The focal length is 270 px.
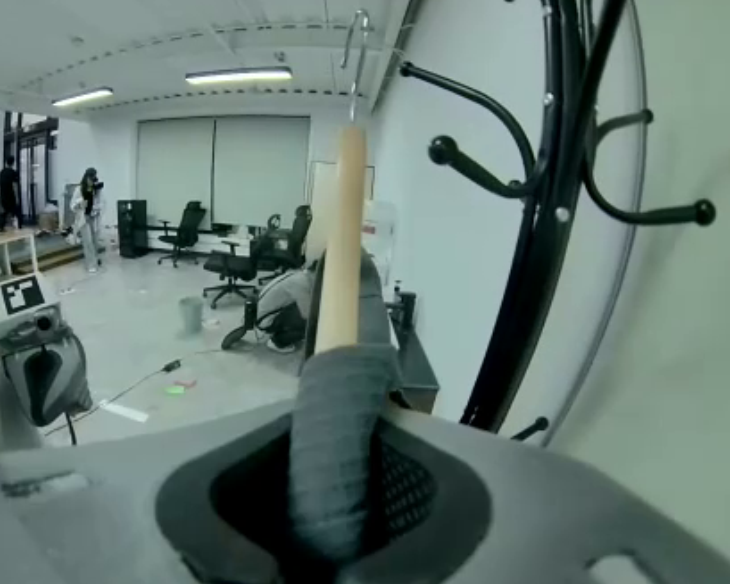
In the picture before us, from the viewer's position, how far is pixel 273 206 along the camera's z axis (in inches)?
151.58

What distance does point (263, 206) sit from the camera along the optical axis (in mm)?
3840

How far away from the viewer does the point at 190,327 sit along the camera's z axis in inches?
81.73

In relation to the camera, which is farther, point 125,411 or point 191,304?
point 191,304

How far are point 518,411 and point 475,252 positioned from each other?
467mm

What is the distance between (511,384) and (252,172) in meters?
4.326

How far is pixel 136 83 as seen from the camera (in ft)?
7.392

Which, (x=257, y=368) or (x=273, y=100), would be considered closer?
(x=257, y=368)

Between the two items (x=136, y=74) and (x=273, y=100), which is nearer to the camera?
(x=136, y=74)

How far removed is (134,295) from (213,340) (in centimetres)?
143.8

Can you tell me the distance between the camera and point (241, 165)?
360.6cm

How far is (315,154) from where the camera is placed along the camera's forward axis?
356.4cm

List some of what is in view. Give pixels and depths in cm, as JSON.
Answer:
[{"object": "coat rack", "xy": [573, 145], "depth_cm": 17.5}]

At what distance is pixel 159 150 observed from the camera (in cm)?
336.1

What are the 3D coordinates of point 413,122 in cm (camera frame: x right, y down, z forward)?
(34.4, -111.4, 158.3)

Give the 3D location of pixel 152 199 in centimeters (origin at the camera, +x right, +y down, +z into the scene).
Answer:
(-362.1, -153.4, 360.7)

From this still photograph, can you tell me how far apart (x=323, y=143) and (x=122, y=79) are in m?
3.039

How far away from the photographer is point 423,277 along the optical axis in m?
1.294
